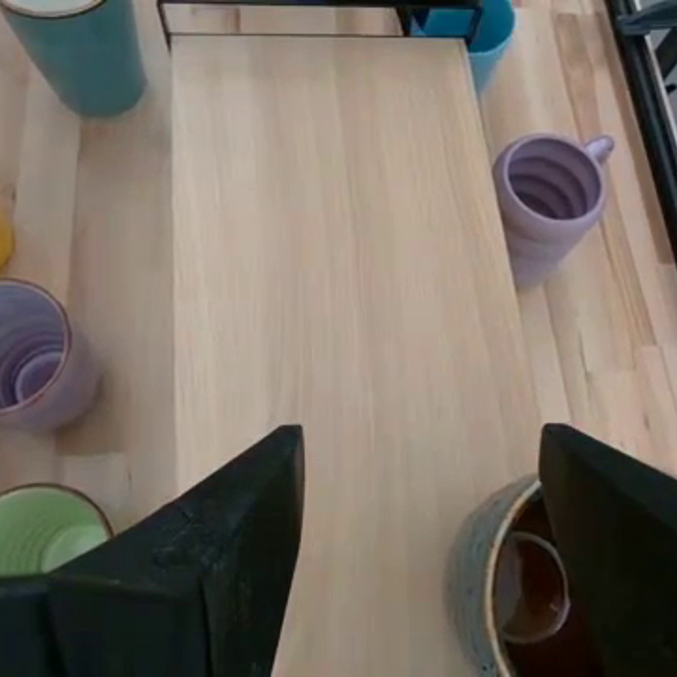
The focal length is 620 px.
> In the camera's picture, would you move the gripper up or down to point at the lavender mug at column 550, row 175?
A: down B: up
B: up
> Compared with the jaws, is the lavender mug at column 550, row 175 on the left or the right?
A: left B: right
B: right
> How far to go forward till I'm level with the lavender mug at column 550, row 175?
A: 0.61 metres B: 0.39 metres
B: 0.39 metres
